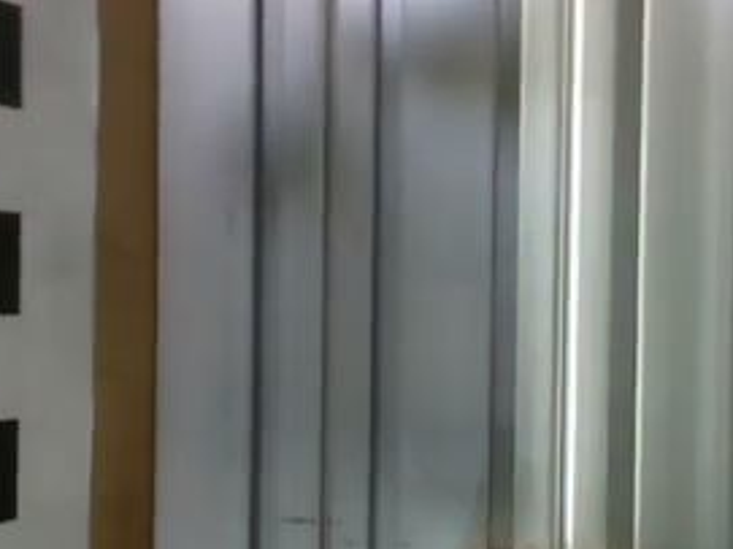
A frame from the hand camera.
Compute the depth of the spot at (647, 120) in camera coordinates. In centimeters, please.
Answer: 39.6 cm
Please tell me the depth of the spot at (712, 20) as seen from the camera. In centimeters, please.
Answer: 39.5 cm
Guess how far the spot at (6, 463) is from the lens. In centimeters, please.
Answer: 35.5 cm
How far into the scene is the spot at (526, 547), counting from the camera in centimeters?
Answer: 39.7 cm
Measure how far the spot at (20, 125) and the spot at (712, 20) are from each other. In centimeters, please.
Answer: 21.6 cm
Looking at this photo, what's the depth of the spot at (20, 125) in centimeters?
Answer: 36.2 cm
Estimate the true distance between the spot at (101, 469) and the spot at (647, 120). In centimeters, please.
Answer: 20.8 cm
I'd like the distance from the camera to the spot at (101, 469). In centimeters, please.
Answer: 39.1 cm
